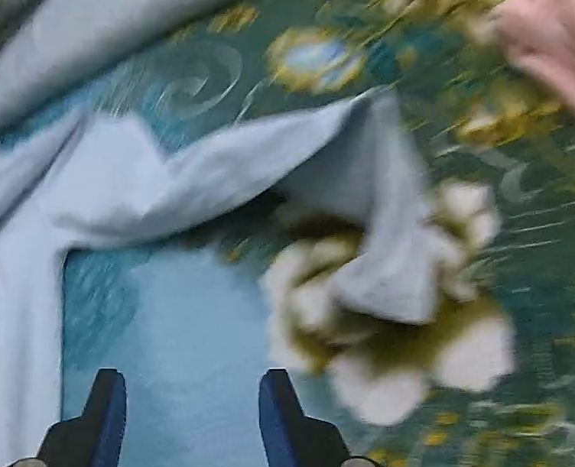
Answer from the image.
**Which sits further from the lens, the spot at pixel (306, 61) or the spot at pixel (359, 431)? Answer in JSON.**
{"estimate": "spot at pixel (306, 61)"}

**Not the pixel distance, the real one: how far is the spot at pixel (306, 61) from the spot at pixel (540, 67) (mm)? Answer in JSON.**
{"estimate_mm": 186}

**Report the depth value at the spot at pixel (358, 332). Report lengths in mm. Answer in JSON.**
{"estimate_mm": 254}

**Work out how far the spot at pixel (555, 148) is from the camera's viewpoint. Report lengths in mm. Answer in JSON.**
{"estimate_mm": 291}

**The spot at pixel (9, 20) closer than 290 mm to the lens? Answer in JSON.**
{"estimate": false}

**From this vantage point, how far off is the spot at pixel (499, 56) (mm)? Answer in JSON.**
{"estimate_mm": 334}

